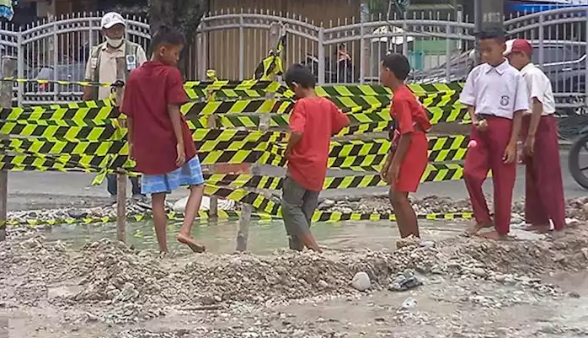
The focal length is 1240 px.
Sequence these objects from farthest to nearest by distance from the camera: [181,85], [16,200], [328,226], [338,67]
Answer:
[338,67]
[16,200]
[328,226]
[181,85]

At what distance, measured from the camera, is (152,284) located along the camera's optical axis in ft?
24.9

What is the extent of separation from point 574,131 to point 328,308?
12.7m

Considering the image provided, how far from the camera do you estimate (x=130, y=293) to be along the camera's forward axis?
7488 millimetres

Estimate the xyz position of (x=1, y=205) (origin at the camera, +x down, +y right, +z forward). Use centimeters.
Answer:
(27, -214, 898)

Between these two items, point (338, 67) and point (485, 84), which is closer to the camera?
point (485, 84)

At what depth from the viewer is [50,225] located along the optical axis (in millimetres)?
10456

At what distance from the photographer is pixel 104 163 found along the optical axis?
915 cm

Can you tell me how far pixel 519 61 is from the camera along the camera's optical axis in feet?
31.0

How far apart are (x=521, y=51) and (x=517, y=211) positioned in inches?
79.9

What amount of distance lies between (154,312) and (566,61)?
45.4 ft

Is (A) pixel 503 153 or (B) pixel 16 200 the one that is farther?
(B) pixel 16 200

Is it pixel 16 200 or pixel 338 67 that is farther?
pixel 338 67

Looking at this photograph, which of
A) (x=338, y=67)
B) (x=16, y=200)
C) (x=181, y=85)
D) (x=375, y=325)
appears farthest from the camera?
(x=338, y=67)

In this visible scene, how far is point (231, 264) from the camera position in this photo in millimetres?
7846

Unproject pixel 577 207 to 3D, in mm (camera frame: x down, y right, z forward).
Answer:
(320, 2350, 10444)

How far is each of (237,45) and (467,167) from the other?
13.1m

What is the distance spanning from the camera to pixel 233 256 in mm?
8245

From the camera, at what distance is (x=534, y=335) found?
687cm

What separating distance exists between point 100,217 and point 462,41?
10.9 meters

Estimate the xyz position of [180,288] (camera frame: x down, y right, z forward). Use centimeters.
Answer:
(73, -69, 759)

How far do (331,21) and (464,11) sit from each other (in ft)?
10.6

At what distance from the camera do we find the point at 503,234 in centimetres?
908
